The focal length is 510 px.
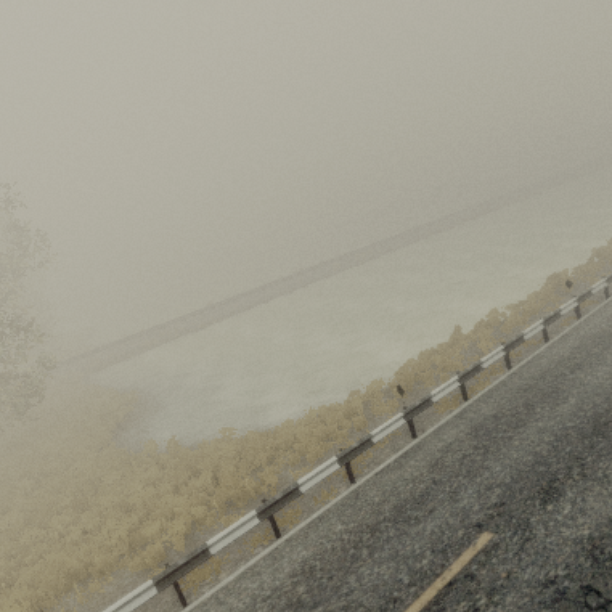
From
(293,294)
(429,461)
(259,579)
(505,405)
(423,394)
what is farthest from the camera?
(293,294)

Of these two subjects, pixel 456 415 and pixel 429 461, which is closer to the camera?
pixel 429 461

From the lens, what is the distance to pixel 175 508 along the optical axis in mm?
12898

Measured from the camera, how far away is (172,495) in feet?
44.8

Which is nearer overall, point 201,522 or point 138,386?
point 201,522

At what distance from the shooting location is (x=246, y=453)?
15.2m

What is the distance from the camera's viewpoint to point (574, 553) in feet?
23.5

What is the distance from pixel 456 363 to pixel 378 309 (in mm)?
14385

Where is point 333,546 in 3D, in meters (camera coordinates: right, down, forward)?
(0.55, 4.41, 9.41)

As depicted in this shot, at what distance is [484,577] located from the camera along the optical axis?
7.36m

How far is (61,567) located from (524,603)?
9.71 m

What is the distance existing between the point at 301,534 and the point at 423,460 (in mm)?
3020

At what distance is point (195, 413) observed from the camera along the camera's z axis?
846 inches

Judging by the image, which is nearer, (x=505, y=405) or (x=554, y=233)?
(x=505, y=405)

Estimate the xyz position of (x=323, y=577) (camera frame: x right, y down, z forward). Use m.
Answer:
(0.35, 4.58, 8.70)

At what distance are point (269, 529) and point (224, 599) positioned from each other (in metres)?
1.94

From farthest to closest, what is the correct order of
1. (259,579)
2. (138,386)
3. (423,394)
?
1. (138,386)
2. (423,394)
3. (259,579)

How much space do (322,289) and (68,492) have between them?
29991 millimetres

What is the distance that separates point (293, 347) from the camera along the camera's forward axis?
2721 centimetres

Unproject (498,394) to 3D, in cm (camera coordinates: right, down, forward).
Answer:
(507, 232, 1288)
